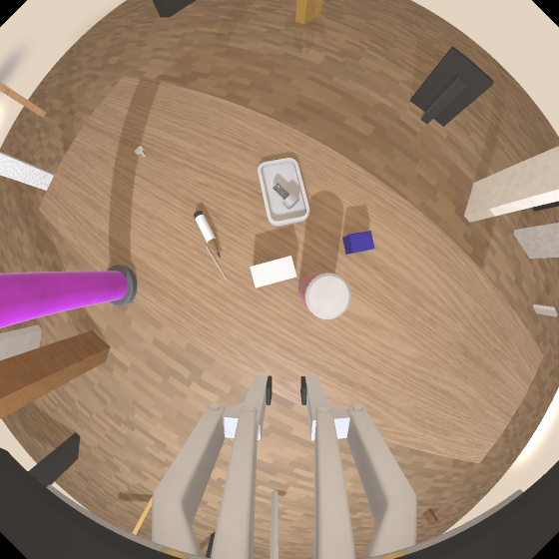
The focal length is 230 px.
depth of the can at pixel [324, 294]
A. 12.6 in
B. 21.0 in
A
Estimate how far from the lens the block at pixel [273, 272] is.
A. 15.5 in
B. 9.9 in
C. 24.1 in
A
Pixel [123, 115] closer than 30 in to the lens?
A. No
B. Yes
B
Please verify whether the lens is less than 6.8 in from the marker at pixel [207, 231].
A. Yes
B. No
B
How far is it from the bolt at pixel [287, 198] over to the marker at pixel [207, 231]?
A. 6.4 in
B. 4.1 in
A
